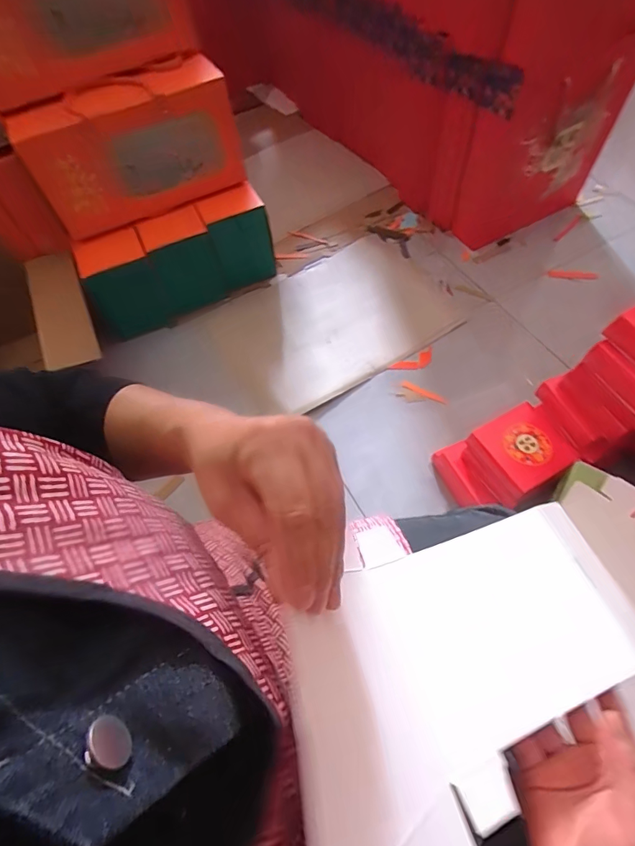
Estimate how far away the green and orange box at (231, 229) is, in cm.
118.4
